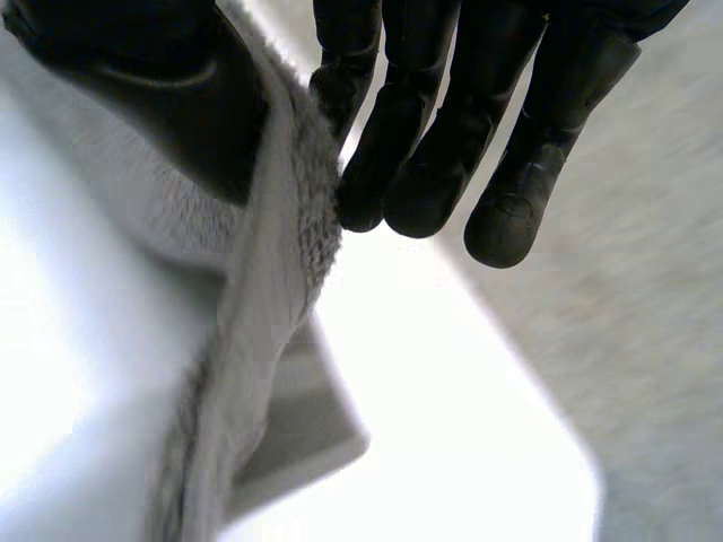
The camera sees pixel (472, 435) at a depth of 546 mm.
Pixel (682, 131) is at a depth of 552 mm.
Looking through the camera, pixel (691, 107) is about 543 mm away.
The distance from the camera to pixel (650, 377) comes out to 623 mm.
The distance from pixel (716, 270) to pixel (472, 435) is 374 mm.
The difference in camera distance, pixel (502, 294) minus pixel (716, 270), is 160 mm.
